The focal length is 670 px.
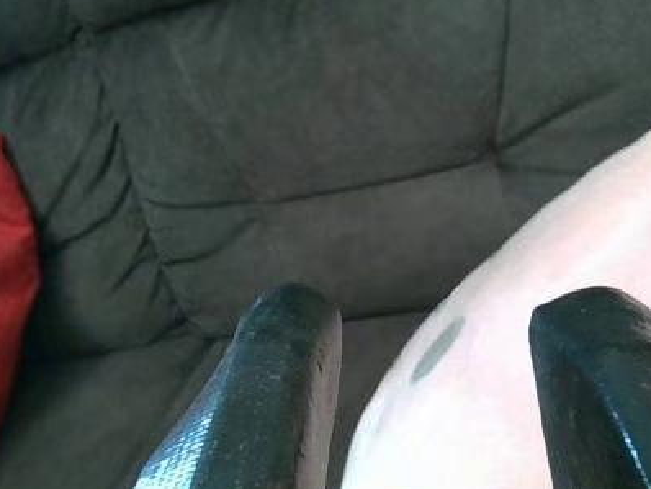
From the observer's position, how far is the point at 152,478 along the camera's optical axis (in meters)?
0.06

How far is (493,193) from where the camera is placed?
547 mm

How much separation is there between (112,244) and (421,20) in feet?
1.33

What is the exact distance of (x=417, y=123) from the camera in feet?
1.80

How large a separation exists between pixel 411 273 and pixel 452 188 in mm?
86

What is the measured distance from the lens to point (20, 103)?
72.2 cm

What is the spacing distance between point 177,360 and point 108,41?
1.074ft

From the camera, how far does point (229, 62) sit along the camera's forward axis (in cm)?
60.0

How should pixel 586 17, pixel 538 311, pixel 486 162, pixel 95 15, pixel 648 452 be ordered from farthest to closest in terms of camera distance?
pixel 95 15 > pixel 486 162 > pixel 586 17 > pixel 538 311 > pixel 648 452

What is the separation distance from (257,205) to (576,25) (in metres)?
0.32

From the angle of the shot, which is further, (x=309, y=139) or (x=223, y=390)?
(x=309, y=139)

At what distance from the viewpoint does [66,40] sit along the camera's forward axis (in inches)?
27.13

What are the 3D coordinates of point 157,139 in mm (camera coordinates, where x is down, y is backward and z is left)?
(-101, -667, 161)

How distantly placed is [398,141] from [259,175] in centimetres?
14.0

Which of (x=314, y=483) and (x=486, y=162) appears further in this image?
(x=486, y=162)

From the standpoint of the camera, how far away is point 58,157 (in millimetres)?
718

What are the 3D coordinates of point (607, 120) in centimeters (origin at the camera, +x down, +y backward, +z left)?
(-9.5, -49.0, -21.4)

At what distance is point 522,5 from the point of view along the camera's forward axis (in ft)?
1.61

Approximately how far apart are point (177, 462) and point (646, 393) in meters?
0.05

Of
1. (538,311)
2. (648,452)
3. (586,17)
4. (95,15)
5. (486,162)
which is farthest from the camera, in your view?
(95,15)

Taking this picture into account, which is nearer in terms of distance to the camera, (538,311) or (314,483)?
(314,483)

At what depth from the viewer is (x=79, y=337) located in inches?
30.35

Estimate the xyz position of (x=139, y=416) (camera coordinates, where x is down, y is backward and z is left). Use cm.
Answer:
(16.7, -65.8, 17.9)
